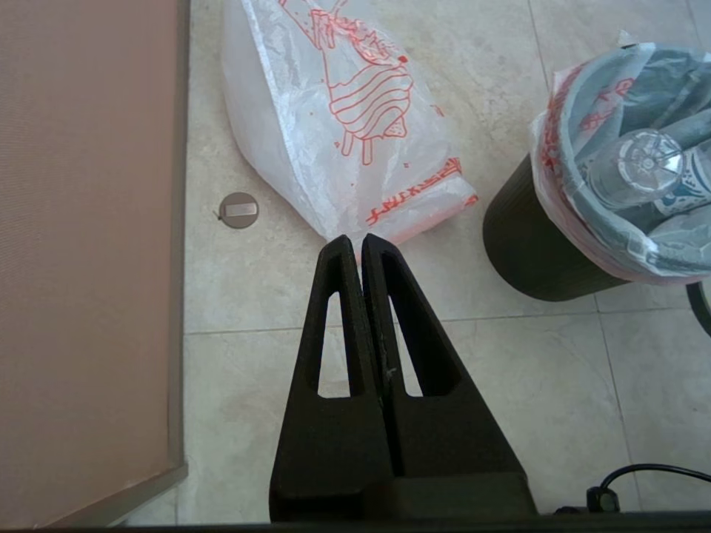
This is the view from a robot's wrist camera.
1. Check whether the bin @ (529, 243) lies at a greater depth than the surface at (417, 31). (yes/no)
no
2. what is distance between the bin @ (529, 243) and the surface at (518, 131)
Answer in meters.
0.311 m
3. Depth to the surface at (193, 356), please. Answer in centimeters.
63.3 cm
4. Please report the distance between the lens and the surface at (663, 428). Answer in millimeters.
701 mm
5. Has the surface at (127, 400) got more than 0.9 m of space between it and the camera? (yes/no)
no
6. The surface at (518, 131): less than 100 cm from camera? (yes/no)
yes
